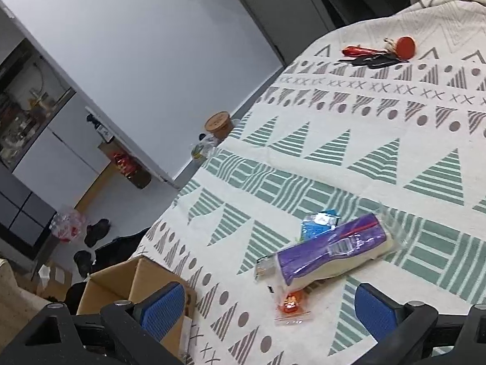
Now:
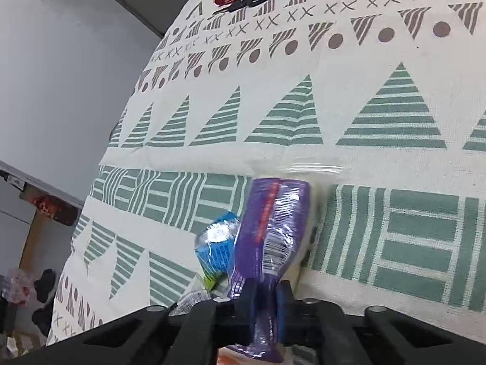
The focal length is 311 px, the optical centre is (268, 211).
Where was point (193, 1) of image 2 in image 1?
[323, 41]
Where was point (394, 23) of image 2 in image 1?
[462, 119]
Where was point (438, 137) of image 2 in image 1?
[461, 199]
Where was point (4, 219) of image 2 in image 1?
[75, 161]
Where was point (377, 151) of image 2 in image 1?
[425, 197]
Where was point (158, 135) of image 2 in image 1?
[279, 142]
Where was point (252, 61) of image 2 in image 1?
[363, 114]
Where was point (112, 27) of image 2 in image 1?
[233, 27]
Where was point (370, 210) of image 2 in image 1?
[411, 228]
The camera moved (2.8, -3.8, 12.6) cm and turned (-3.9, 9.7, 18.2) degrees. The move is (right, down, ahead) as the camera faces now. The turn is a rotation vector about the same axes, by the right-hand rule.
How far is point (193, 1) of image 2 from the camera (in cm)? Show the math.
Match in image 1: (323, 41)
Lens distortion: too large to triangulate
Estimated depth ≈ 46.2 cm
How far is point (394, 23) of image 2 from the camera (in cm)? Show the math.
Match in image 1: (462, 119)
Lens distortion: too large to triangulate
Estimated depth ≈ 20.2 cm
